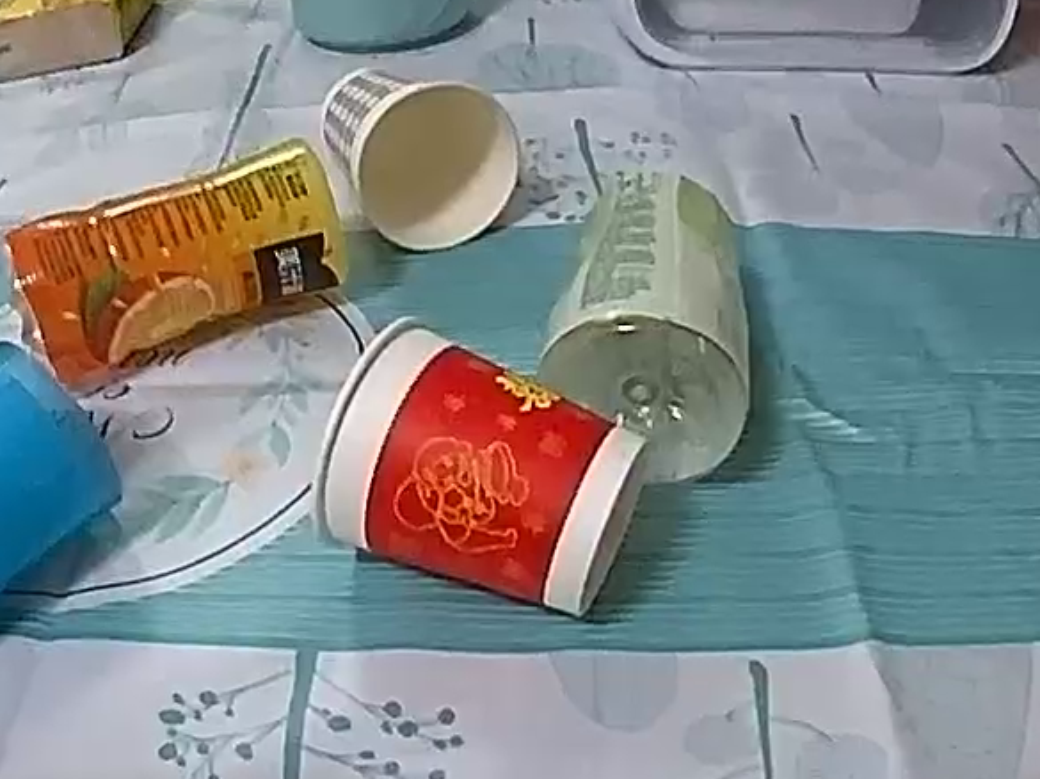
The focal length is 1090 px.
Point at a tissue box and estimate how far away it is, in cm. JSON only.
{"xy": [64, 11], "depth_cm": 64.1}
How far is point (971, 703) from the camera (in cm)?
26.3
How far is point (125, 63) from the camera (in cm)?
66.3
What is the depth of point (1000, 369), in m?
0.359
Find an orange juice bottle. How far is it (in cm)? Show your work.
Pixel: (114, 285)
Endpoints: (25, 313), (336, 217)
Apparent span = √((336 - 25)² + (313 - 217)²) = 325 px
Actual span ≈ 11.9 cm
Distance = focal length · actual span / apparent span = 1090 · 11.9 / 325 = 39.9 cm
